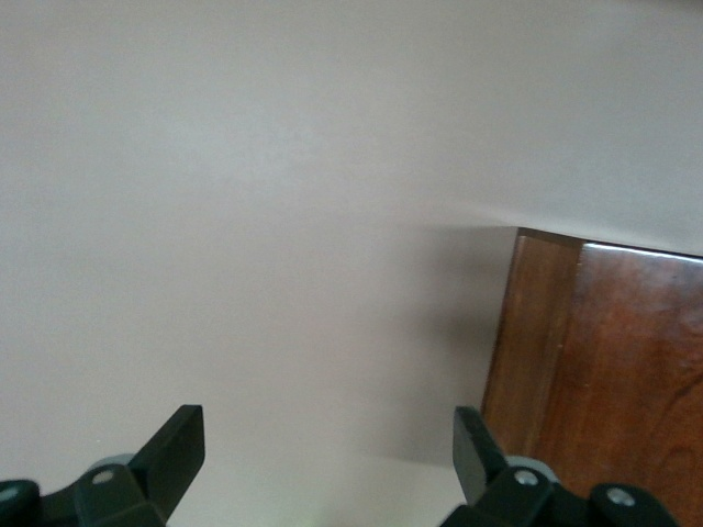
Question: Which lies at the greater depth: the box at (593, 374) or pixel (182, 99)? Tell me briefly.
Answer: It would be pixel (182, 99).

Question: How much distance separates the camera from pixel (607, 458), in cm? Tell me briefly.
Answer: It's 46.2 cm away.

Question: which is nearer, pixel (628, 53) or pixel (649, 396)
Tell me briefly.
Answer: Pixel (649, 396) is in front.

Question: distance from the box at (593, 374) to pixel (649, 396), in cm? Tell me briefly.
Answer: Best guess: 6.4 cm.

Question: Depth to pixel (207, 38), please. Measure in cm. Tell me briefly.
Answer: Looks like 62.4 cm.

